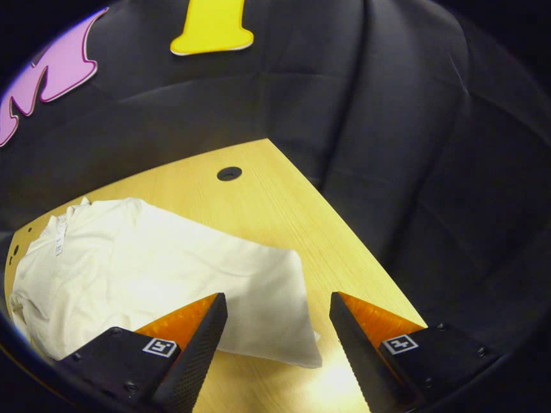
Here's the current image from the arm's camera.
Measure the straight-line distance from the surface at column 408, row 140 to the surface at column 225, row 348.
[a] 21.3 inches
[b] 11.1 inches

a

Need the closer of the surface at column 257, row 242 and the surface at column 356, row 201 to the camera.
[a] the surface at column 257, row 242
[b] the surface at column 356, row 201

a

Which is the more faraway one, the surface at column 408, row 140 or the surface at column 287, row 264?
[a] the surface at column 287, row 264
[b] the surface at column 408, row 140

b

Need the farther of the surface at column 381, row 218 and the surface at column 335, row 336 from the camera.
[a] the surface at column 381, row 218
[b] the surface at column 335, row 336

a

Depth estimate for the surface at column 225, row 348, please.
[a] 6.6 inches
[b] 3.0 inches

a

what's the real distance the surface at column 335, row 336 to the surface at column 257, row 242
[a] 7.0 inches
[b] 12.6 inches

a

